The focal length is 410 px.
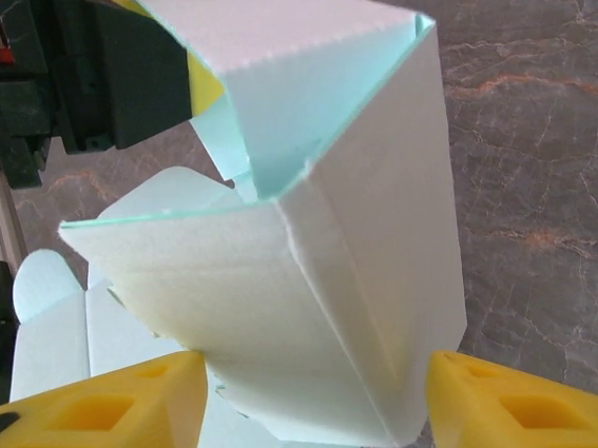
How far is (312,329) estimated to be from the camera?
0.077 meters

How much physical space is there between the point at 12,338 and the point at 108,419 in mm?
464

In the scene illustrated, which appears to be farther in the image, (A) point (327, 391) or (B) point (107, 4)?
(B) point (107, 4)

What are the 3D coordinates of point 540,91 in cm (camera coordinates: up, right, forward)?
(8.6, 15.6, 25.6)

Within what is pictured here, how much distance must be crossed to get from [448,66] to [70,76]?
0.806 ft

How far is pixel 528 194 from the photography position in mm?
241

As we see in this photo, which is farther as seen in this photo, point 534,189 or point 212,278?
point 534,189

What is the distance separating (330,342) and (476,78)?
265 mm

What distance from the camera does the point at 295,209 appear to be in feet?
0.198

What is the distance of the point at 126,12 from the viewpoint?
0.501 ft

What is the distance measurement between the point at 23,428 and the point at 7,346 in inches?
18.44

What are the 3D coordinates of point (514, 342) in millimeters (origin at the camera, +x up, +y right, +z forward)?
(-65, 118, 222)

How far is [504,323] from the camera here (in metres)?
0.228

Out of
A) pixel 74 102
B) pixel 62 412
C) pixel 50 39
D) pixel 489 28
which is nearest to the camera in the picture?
pixel 62 412

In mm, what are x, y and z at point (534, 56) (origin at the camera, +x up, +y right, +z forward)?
(112, 157, 264)

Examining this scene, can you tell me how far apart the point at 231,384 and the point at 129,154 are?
407 mm

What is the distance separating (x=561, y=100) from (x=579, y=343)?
14.6 cm

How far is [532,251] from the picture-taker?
0.231 metres

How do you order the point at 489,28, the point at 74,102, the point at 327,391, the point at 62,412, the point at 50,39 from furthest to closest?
the point at 489,28
the point at 74,102
the point at 50,39
the point at 327,391
the point at 62,412

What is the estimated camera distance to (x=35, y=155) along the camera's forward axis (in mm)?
154

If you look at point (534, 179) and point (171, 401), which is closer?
point (171, 401)

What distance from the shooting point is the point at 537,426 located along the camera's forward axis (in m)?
0.071

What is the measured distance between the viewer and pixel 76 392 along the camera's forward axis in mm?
73
